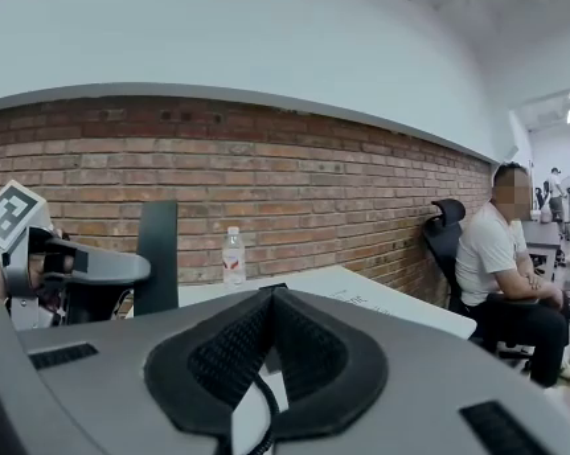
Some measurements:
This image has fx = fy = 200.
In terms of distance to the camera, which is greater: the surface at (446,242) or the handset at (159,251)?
The surface at (446,242).
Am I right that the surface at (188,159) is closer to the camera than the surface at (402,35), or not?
Yes.
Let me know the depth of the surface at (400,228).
109.5 centimetres.
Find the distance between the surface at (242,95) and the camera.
59.8 centimetres.
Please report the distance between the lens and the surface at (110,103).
49.7 centimetres.
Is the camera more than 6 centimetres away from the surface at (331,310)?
Yes.
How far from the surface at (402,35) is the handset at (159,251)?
170.7 centimetres.
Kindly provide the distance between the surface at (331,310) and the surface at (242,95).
73.1 centimetres.
